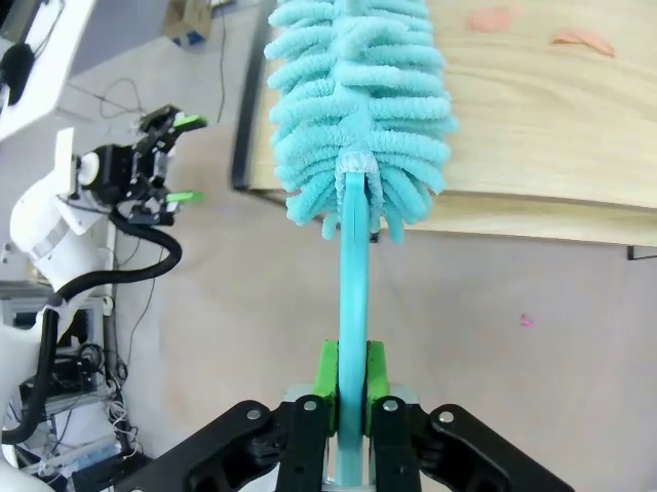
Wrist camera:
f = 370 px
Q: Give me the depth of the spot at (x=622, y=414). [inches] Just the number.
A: 14.4
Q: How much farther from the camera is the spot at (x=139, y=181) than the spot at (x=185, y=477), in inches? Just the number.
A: 14.8
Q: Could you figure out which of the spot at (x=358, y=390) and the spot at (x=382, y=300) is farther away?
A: spot at (x=382, y=300)
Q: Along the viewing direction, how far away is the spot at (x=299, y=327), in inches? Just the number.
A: 23.3
